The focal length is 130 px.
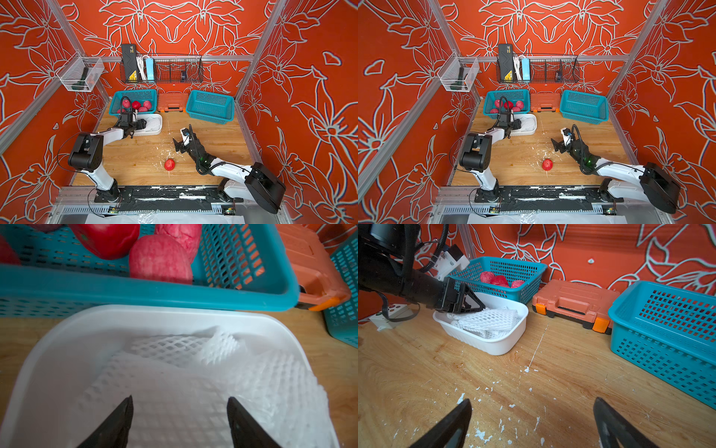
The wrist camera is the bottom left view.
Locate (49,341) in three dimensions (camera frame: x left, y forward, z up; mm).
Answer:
(84, 79, -5)

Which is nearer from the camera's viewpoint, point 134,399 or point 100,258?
point 134,399

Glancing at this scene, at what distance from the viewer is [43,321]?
0.450 ft

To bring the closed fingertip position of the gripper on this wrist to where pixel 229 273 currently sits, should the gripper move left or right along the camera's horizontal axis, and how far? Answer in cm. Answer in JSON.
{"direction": "right", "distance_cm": 6.4}

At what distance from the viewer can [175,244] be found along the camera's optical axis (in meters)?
0.129

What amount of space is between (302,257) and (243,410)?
1.009ft

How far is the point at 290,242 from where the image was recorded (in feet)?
0.805

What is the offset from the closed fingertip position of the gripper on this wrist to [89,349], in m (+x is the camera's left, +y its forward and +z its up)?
(0.080, 0.013, 0.037)

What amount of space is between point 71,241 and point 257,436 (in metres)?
0.272

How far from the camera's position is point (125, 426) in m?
0.083

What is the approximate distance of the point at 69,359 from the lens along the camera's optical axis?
0.094 metres

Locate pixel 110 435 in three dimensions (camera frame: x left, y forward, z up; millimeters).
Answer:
(38, 67, -52)

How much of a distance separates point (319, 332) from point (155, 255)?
14.45 inches

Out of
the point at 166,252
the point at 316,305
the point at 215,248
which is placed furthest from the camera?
the point at 316,305

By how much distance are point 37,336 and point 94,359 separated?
7.1 centimetres

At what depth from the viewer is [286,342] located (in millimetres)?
145

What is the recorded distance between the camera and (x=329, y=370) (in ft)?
0.794

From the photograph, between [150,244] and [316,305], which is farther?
[316,305]

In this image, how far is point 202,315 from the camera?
0.102m

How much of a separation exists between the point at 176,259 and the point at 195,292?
68 mm

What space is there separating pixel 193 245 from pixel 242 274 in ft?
0.244

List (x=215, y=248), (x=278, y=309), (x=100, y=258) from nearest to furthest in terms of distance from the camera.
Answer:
(x=278, y=309) → (x=100, y=258) → (x=215, y=248)

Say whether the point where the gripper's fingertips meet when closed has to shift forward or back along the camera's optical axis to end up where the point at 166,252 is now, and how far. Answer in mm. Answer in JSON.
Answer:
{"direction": "forward", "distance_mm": 26}

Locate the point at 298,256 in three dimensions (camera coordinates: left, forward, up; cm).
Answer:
(-22.1, 23.5, 13.3)

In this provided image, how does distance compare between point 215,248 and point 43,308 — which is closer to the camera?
point 43,308

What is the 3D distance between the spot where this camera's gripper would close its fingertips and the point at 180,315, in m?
0.063

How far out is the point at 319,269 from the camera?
0.243m
